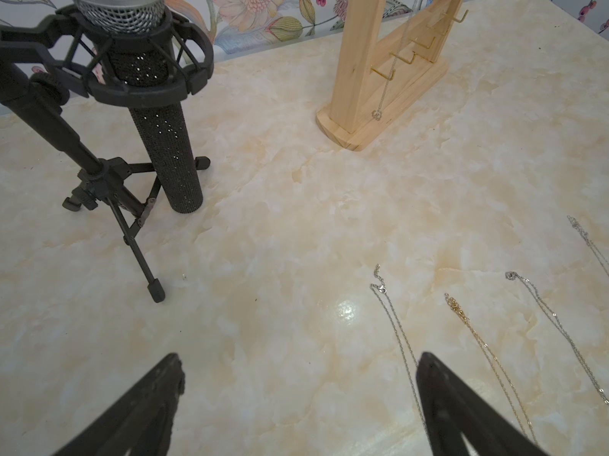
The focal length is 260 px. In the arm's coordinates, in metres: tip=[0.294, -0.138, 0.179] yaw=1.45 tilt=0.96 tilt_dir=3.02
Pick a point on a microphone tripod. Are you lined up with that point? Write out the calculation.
Microphone tripod: pixel (7, 45)
Spot straight below the gripper: (300, 369)
Offset right in the image: about -0.161 m
Offset up in the image: about 0.146 m
Image right, in the arm's axes = (cos(yaw), sin(yaw)) = (cos(1.45), sin(1.45)) = (0.121, 0.993)
Image up, in the arm's axes = (-sin(yaw), cos(yaw)) = (-0.993, 0.121)
Move = offset right * image right + offset up * image up = -0.161 * (0.121, 0.993) + 0.146 * (-0.993, 0.121) = (-0.164, -0.142) m
Target = tip + move = (0.294, -0.138) + (-0.164, -0.142) = (0.130, -0.280) m
Distance to move = sqrt((-0.164)^2 + (-0.142)^2) = 0.217 m
Lined up (within 0.02 m)? 0.217 >= 0.02, so no
